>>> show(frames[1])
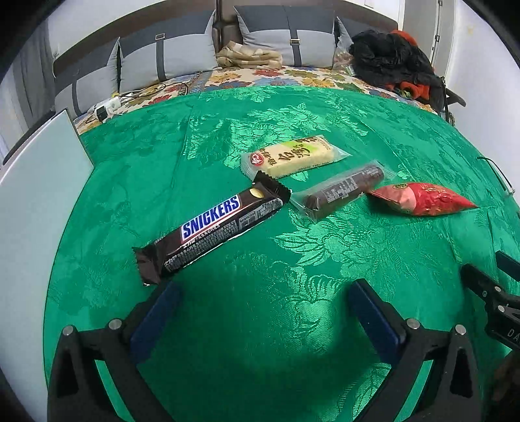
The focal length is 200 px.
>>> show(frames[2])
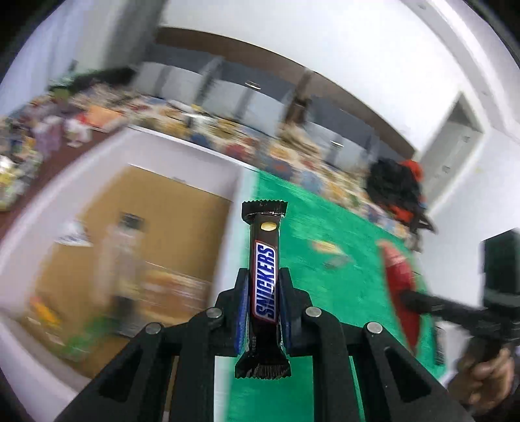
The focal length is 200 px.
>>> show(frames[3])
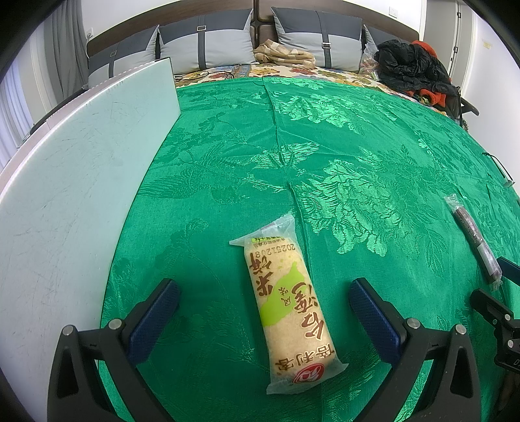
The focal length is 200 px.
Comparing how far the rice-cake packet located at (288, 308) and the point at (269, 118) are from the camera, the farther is the point at (269, 118).
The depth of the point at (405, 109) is 0.34 meters.
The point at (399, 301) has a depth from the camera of 0.10 meters.
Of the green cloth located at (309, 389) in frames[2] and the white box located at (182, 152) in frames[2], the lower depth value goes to the green cloth.
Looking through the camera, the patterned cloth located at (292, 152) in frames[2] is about 1.21 meters away.
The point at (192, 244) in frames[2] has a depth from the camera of 0.35 meters.
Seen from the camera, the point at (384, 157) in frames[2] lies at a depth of 1.25 meters.
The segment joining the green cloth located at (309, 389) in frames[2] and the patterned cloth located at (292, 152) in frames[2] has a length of 1.22 meters.
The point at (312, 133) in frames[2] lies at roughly 1.28 meters from the camera.
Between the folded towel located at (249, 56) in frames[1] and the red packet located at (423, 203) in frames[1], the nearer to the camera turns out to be the red packet.
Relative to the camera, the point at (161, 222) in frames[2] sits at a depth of 0.35 meters.
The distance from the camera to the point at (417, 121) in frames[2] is 1.30 meters.
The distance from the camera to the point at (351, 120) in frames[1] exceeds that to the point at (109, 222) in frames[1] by 0.11 meters.
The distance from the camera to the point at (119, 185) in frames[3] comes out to 0.14 meters.
